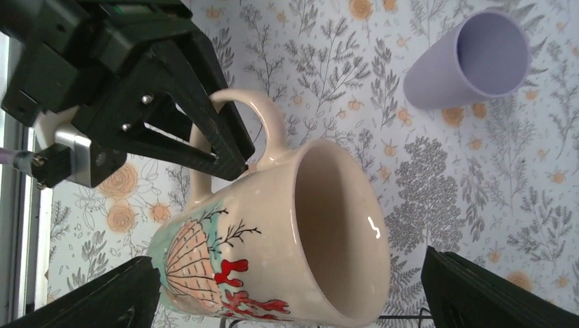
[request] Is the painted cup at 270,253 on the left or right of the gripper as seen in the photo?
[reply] left
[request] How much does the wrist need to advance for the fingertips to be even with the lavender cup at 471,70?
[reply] about 25.4 centimetres
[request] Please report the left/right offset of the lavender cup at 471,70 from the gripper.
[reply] 18.2 centimetres right
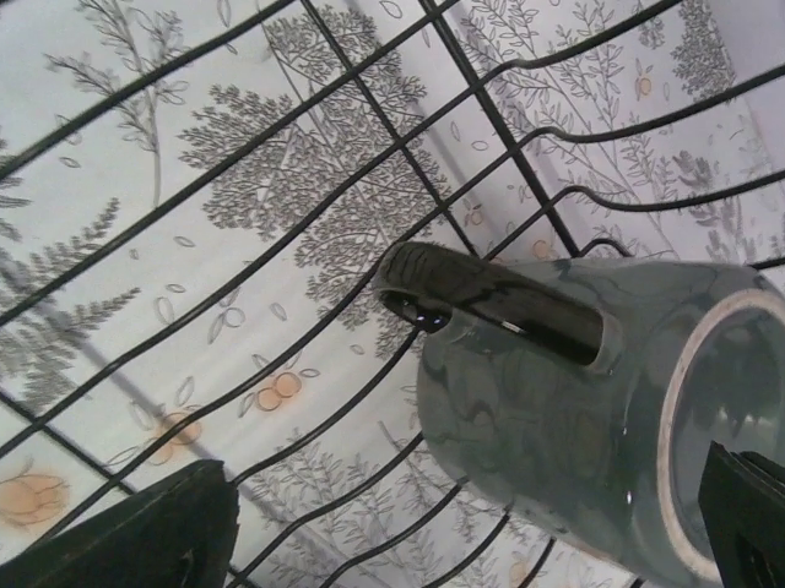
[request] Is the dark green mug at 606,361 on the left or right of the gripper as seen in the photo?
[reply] right
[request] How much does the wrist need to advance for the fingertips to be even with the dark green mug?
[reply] about 2.8 centimetres
